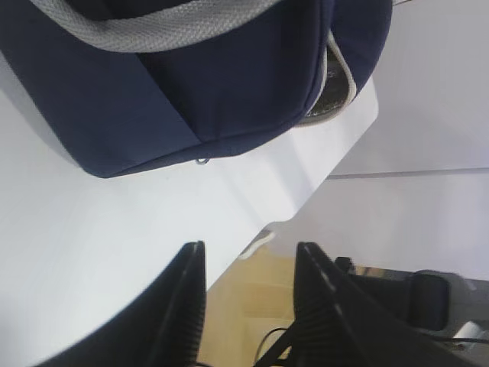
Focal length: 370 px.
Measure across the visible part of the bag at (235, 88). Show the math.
Real span ≈ 21.9 cm
Edges: (26, 88), (361, 88)
Apparent span = 361 − 26 = 335 px
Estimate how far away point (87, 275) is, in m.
0.291
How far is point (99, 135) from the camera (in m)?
0.248
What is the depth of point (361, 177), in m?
1.049
